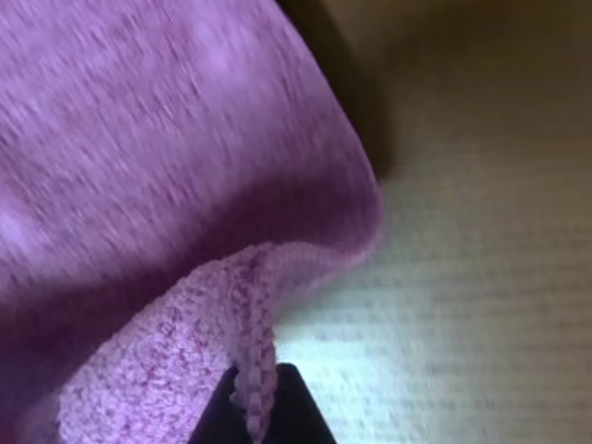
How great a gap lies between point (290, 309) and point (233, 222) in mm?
31

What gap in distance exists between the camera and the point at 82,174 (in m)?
0.16

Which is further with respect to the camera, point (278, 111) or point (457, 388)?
point (457, 388)

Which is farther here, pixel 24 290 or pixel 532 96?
pixel 24 290

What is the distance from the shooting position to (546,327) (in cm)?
15.2

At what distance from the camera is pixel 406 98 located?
141 mm

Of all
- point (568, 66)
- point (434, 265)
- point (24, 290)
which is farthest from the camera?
point (24, 290)

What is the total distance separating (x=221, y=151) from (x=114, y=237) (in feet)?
0.14

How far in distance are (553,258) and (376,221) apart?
44 mm

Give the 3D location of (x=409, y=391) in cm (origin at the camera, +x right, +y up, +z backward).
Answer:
(3.1, -4.7, -16.6)

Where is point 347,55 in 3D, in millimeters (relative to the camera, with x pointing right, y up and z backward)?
(12, 41, -141)

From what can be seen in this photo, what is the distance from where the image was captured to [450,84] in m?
0.14

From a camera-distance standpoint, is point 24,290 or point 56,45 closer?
point 56,45

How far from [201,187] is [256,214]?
1.6 cm

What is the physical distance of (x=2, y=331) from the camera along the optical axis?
0.18 m

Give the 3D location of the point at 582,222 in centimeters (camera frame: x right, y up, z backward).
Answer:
(6.8, 0.0, -14.2)

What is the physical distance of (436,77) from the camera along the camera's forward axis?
13.8 cm

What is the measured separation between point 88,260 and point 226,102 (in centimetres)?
6.4

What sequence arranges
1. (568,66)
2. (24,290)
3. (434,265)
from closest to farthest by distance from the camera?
1. (568,66)
2. (434,265)
3. (24,290)

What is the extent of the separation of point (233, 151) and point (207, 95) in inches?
0.62

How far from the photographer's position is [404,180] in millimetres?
148

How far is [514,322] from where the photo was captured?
0.15 metres

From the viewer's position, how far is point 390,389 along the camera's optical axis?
0.17 metres
